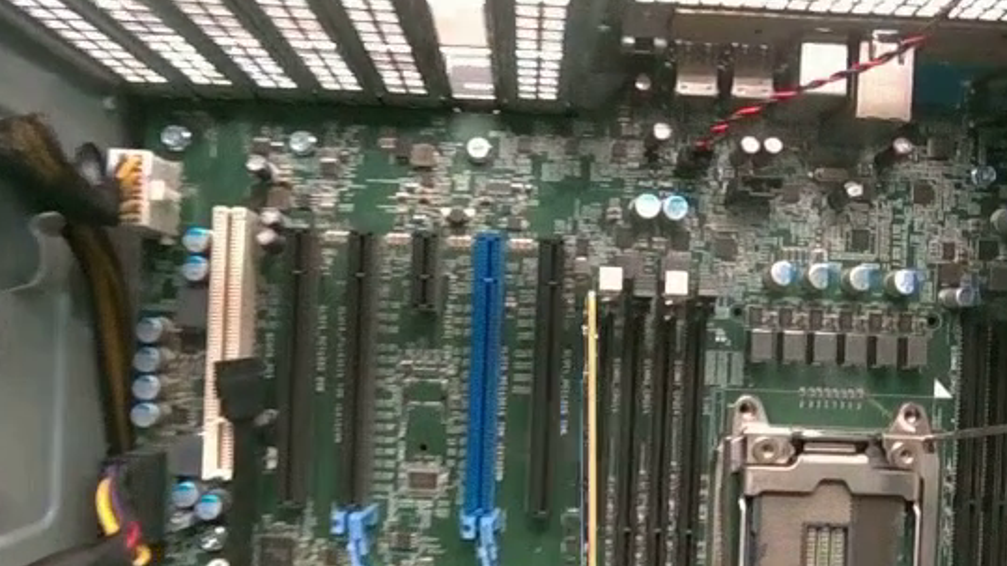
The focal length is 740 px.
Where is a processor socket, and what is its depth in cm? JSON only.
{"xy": [824, 538], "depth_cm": 24.5}
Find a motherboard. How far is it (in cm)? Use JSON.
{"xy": [415, 228], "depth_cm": 24.4}
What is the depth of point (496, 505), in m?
0.245
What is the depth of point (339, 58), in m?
0.207
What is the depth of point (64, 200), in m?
0.182
